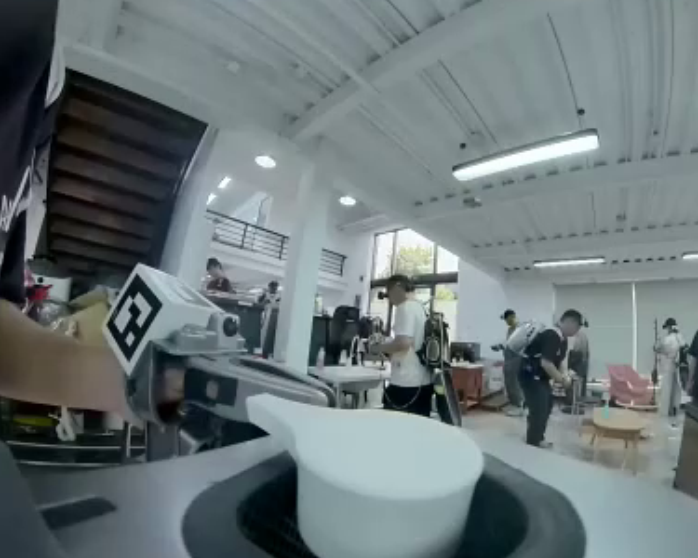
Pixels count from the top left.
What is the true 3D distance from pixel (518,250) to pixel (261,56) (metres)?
Looks like 4.630 metres.
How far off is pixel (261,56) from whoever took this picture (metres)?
Close to 1.724 metres.
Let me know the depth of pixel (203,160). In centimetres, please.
Around 227.8 centimetres.
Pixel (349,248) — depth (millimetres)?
Its depth is about 6594 millimetres.
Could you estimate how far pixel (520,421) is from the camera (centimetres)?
I'd say 344.4 centimetres.
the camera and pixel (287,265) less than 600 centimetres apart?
yes
